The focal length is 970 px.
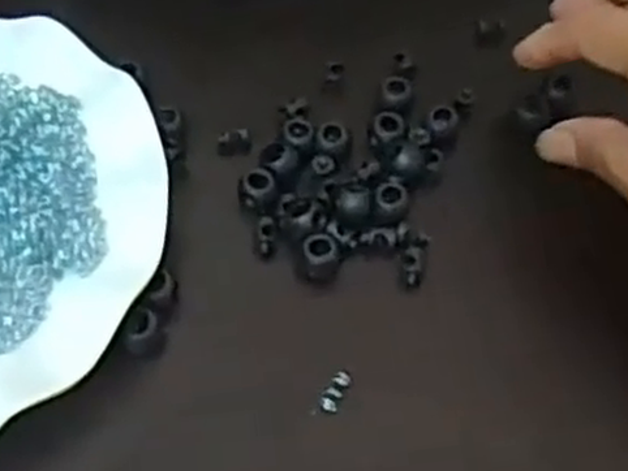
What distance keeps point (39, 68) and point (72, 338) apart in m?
0.119

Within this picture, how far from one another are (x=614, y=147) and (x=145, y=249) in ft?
0.549

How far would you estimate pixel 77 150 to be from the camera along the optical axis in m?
0.361

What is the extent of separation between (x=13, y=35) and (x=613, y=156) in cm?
23.5

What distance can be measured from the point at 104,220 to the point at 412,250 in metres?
0.112

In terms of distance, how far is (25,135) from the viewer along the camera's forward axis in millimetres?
362

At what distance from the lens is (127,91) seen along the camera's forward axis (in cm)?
36.8

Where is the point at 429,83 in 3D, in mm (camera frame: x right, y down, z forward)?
(57, -75, 480)

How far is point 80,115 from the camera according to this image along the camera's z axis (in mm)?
368

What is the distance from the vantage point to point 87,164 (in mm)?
360

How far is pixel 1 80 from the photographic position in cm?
37.5

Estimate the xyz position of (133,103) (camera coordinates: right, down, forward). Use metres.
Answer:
(-0.069, -0.051, 0.365)

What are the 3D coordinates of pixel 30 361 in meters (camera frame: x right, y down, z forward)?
(-0.094, 0.041, 0.318)

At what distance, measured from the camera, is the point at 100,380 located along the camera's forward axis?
335mm

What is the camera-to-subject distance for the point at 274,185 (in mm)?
366

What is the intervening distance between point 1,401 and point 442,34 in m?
0.276

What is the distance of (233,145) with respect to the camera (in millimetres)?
386
